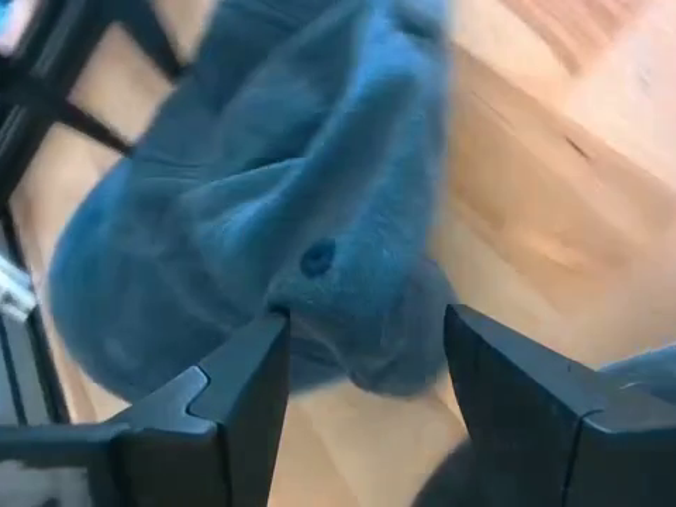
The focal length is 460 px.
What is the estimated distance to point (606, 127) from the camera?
0.132 m

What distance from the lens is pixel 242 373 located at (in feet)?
0.230

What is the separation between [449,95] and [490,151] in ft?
0.090

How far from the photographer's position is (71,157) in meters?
0.307

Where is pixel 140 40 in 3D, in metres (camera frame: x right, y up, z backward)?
(-0.090, 0.096, -0.205)

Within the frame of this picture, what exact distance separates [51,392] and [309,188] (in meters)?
0.238

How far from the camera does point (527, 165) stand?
0.469ft

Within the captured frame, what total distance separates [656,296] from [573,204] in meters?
0.032

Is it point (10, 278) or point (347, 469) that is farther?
point (10, 278)

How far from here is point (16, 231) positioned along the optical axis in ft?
1.107

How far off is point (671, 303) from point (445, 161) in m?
0.077

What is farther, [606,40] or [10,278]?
[10,278]

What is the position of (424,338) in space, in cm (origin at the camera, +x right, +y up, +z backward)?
(2.5, -2.5, -13.5)

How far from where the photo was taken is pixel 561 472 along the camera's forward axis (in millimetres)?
65

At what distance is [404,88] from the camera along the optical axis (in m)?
0.138

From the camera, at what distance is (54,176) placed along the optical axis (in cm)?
31.7

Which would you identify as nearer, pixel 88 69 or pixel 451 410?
pixel 451 410
